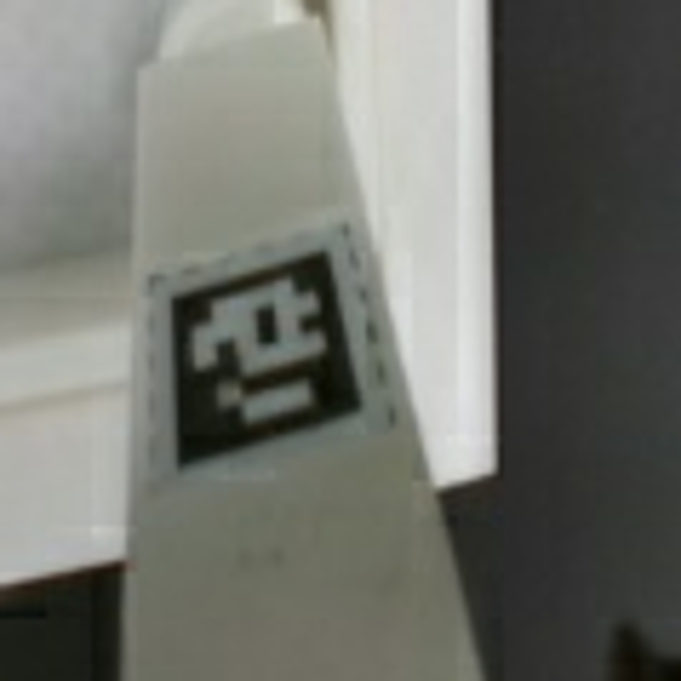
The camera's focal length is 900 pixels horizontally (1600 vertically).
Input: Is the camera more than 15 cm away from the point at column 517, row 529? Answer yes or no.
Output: yes
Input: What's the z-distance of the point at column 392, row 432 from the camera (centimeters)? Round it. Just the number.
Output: 10
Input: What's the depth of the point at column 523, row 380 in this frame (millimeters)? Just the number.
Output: 216
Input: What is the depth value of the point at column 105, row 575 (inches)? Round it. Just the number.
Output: 8
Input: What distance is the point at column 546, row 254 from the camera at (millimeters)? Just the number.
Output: 210
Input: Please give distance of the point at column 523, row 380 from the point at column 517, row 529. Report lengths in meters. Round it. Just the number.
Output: 0.02
